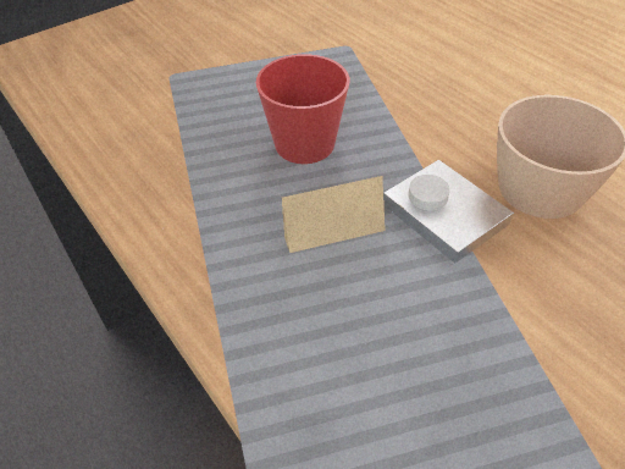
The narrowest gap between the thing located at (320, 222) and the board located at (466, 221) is 0.014 meters.
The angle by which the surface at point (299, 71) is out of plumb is 10 deg.
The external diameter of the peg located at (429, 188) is 0.037 meters.
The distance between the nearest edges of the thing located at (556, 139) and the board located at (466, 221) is 0.016 meters.
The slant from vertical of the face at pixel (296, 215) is 19 deg.
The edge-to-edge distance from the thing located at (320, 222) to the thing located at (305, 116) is 0.080 meters.
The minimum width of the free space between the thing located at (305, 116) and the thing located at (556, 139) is 0.141 meters.
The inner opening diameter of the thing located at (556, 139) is 0.103 meters.
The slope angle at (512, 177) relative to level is 78 deg.
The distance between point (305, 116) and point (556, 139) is 0.249 meters.
